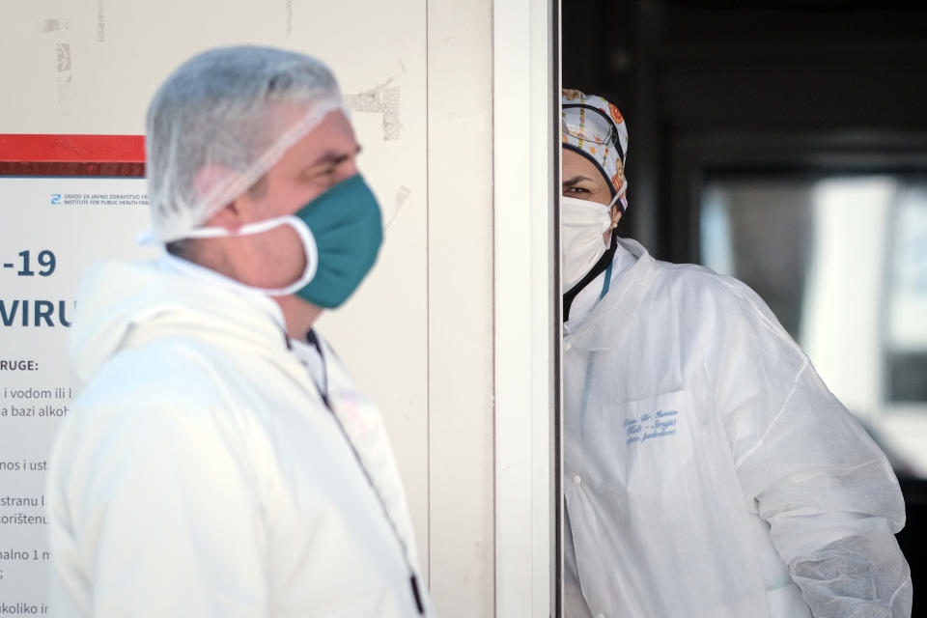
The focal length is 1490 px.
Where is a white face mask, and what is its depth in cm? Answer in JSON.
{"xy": [582, 237], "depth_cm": 194.7}
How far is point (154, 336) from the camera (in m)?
1.22
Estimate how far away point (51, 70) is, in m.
1.63
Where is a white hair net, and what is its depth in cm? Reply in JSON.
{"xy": [227, 128], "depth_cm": 126.5}
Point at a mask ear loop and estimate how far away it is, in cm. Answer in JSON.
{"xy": [265, 228], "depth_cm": 128.2}
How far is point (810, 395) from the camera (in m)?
1.85
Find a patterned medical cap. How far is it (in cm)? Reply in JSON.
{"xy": [597, 136], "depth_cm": 200.2}
